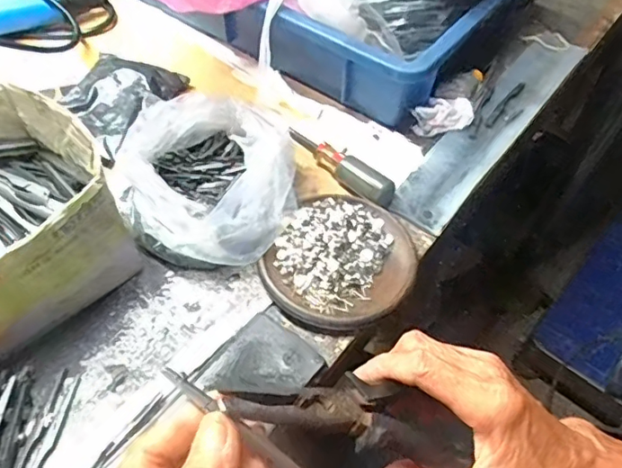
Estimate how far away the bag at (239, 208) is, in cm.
41.9
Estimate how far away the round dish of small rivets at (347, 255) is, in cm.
39.7
